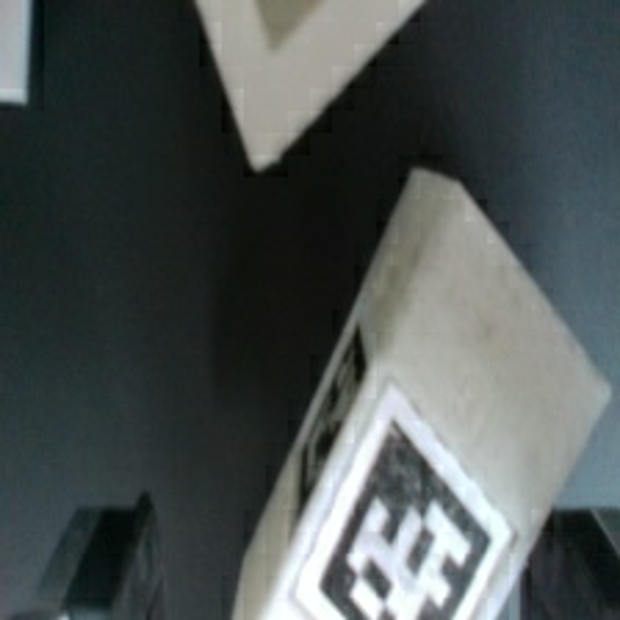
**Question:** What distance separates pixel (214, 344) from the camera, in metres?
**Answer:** 0.102 metres

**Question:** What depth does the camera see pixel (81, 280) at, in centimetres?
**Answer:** 10.1 centimetres

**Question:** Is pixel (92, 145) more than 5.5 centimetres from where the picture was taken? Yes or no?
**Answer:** yes

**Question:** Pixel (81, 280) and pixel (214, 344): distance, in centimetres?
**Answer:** 3.1 centimetres

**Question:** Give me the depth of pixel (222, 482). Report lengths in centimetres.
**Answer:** 10.6 centimetres

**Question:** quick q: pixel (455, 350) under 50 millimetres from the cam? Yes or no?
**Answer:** no

